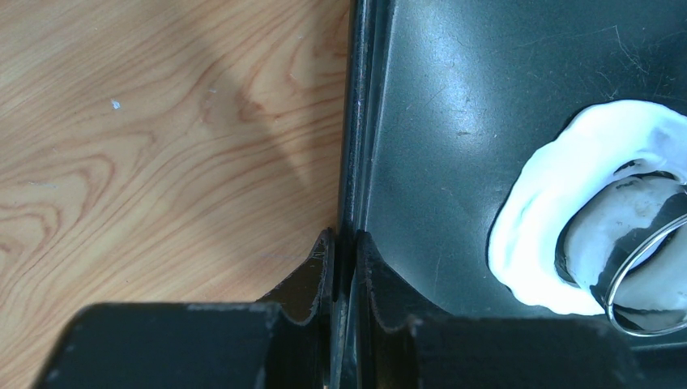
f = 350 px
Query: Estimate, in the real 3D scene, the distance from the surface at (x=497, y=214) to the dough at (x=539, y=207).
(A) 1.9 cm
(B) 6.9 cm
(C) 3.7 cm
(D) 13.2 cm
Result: (A) 1.9 cm
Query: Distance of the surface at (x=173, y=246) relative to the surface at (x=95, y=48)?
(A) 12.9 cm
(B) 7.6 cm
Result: (B) 7.6 cm
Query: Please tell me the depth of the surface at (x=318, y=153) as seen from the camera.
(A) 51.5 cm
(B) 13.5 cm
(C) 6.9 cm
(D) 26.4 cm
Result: (B) 13.5 cm
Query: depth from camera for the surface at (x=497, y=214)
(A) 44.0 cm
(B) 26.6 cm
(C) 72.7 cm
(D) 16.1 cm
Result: (D) 16.1 cm
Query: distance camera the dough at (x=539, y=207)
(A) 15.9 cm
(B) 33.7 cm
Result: (A) 15.9 cm
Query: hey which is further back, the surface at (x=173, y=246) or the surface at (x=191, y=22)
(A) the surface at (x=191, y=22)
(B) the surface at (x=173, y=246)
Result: (B) the surface at (x=173, y=246)
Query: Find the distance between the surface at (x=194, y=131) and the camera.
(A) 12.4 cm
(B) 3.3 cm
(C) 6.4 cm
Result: (A) 12.4 cm
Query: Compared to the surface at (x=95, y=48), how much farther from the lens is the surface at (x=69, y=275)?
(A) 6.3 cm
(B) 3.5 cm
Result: (B) 3.5 cm
